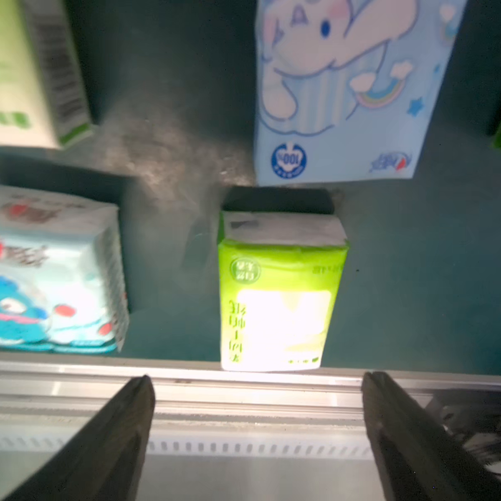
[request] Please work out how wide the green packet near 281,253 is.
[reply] about 0.049 meters
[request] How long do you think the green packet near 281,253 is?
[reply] about 0.072 meters
